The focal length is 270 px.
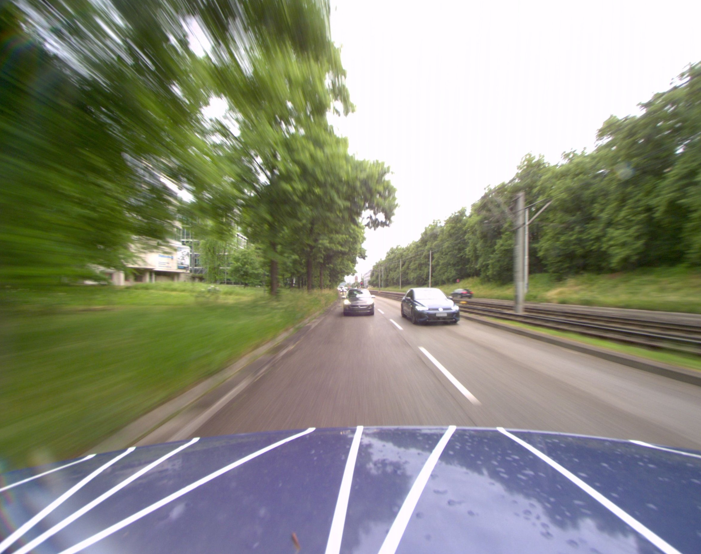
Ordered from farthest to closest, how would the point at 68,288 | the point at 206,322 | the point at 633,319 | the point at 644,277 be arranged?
the point at 644,277, the point at 633,319, the point at 206,322, the point at 68,288

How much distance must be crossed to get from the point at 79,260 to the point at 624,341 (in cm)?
1339

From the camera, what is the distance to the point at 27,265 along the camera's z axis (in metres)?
2.53

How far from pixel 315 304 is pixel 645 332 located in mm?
13850

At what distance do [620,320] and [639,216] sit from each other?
71.7ft

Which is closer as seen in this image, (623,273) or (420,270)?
(623,273)

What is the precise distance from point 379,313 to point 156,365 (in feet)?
45.2

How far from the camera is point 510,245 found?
36.4m

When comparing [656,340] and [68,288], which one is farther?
[656,340]

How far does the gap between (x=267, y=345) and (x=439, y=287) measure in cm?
5761

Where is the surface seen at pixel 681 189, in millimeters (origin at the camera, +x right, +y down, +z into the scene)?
(24053, -6304, 19241)

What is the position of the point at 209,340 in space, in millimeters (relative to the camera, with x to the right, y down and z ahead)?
(-2640, 1202, 5198)

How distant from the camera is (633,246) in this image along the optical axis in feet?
69.9

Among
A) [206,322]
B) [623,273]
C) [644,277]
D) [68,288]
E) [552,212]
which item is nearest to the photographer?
[68,288]

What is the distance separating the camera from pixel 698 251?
690 inches

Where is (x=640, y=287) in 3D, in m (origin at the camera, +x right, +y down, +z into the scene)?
(23.06, 0.83, 20.75)

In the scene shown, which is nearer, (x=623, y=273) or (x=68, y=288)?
(x=68, y=288)

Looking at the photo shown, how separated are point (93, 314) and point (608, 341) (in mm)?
24044

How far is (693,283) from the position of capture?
58.9 feet

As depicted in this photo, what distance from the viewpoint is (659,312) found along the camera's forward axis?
56.2 feet

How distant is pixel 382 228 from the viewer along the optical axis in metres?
11.7

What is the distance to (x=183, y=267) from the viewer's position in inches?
1905

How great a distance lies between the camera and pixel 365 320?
43.9ft
